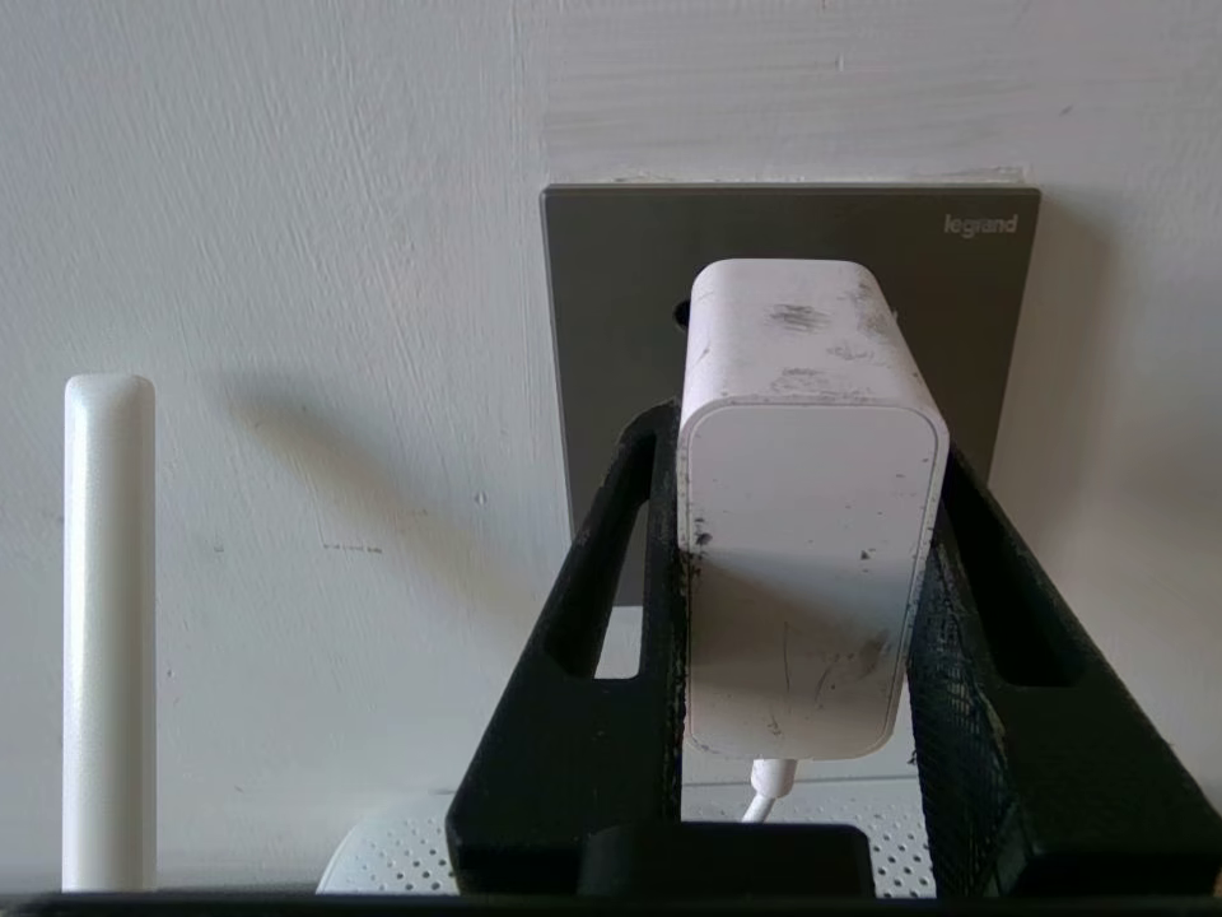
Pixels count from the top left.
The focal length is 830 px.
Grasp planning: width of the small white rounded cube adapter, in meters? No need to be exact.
0.03 metres wide.
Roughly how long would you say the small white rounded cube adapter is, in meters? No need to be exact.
My estimate is 0.07 metres.
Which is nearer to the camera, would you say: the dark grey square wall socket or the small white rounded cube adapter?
It's the small white rounded cube adapter.
